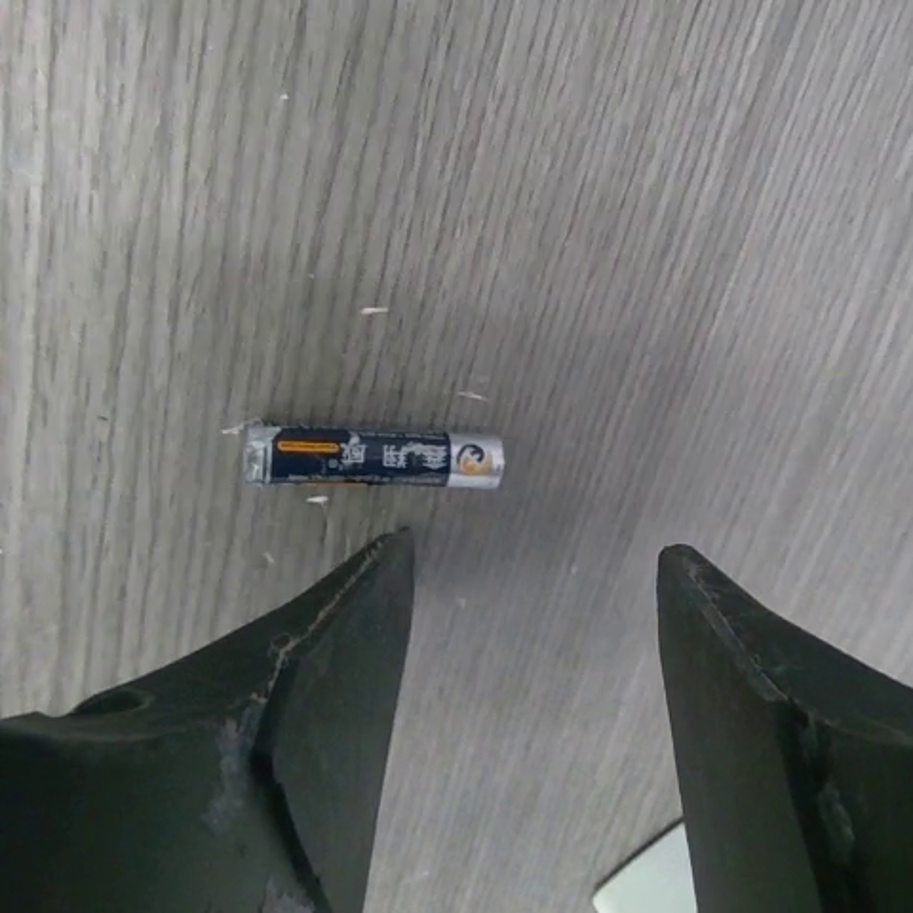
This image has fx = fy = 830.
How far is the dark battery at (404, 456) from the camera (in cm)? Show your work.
Real span ≈ 4.3 cm
Edges: (244, 454), (502, 458)
Span in the image = sqrt((502 - 244)^2 + (458 - 454)^2) = 258 px
Distance from the camera = focal length * real span / span in the image = 830 * 4.3 / 258 = 13.8 cm
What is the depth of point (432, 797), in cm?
18.3
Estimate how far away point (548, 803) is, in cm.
19.7
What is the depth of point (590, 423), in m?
0.153
